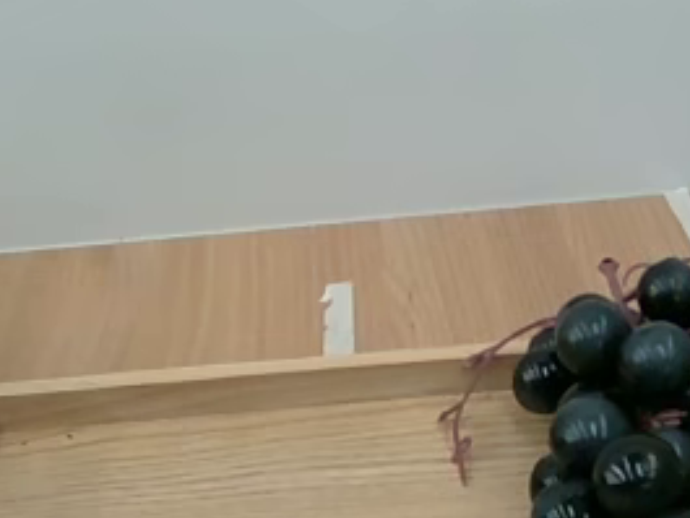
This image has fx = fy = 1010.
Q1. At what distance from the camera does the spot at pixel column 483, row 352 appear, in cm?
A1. Around 33.7 centimeters

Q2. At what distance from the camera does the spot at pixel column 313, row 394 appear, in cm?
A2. Around 34.6 centimeters

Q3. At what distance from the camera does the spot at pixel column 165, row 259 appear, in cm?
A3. Around 47.9 centimeters

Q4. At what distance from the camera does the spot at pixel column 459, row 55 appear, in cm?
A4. Around 45.5 centimeters

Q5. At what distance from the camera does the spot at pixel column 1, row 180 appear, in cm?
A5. Around 48.3 centimeters

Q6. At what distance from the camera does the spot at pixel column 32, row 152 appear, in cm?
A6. Around 47.6 centimeters

